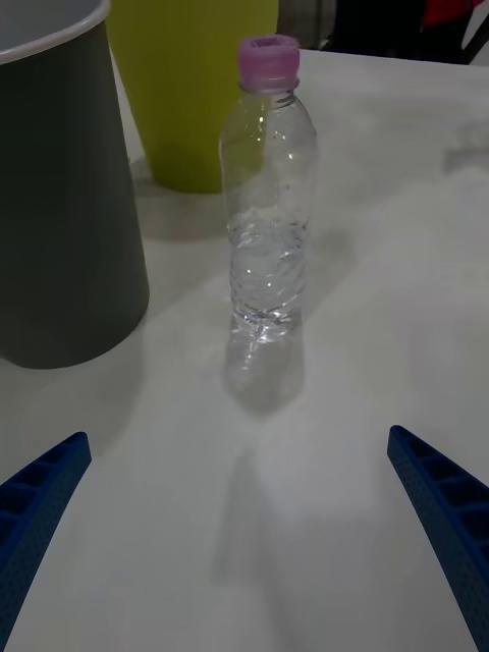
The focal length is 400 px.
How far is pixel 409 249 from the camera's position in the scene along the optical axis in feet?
1.398

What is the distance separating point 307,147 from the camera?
0.244 meters

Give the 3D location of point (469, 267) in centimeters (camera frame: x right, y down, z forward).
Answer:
(23.0, -6.2, 40.4)

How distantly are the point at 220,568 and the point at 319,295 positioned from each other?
0.802 feet

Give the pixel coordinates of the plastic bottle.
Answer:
[267,205]

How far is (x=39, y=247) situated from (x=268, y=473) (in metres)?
0.207

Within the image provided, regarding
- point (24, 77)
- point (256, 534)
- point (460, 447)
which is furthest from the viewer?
point (460, 447)

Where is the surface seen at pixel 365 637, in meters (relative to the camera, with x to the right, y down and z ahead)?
(0.066, 0.166, 0.213)

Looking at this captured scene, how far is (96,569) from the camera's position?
238mm

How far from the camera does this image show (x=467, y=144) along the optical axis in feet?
1.851

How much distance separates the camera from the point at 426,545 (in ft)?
0.792

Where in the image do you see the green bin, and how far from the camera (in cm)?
(194, 91), 41.0 cm

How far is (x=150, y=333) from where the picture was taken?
1.180ft

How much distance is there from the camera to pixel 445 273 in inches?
15.74

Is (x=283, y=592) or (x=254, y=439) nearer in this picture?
(x=283, y=592)

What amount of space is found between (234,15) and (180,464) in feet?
1.281

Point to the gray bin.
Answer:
[61,205]

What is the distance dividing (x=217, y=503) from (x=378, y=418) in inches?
5.20

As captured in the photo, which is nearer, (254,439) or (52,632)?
(52,632)

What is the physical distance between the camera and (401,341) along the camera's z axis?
1.132ft
